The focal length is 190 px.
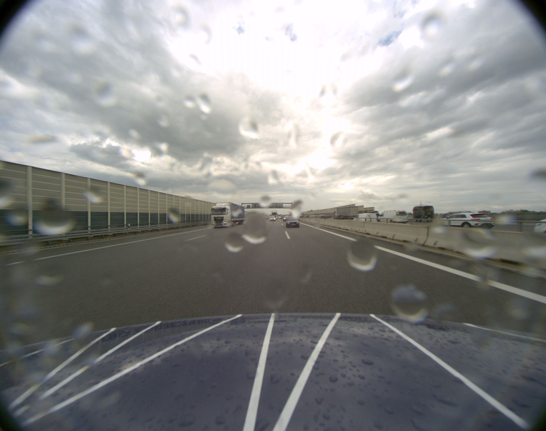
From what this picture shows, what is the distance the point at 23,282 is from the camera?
5.51m

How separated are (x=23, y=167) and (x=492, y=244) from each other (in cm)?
2452

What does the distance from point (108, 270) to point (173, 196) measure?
27169 mm

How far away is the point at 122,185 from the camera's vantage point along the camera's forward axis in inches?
819

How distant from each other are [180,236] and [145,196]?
11019 millimetres

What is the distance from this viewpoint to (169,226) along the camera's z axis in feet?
88.8

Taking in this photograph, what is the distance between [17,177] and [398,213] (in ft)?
119

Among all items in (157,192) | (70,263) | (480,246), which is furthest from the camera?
(157,192)

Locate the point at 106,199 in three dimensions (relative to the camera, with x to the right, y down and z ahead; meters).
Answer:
(-16.56, -1.79, 19.00)

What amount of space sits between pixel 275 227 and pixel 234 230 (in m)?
5.77

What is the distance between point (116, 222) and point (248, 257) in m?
19.8

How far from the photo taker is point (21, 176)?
41.7ft

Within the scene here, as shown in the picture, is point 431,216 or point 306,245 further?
point 431,216

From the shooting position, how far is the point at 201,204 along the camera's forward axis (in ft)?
140

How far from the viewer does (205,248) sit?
1063 centimetres

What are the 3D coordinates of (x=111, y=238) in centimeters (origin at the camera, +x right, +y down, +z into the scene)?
(-1508, 192, 1782)

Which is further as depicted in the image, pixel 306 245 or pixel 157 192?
pixel 157 192

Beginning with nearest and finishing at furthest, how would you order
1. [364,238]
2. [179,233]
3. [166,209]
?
[364,238], [179,233], [166,209]

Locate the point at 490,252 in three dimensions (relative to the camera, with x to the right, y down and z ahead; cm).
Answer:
(620, 99, 550)

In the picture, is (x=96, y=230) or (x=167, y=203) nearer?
(x=96, y=230)

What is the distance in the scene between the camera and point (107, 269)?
6.73 metres

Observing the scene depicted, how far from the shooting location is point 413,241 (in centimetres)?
861

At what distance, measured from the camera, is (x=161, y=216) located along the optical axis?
27.8 metres
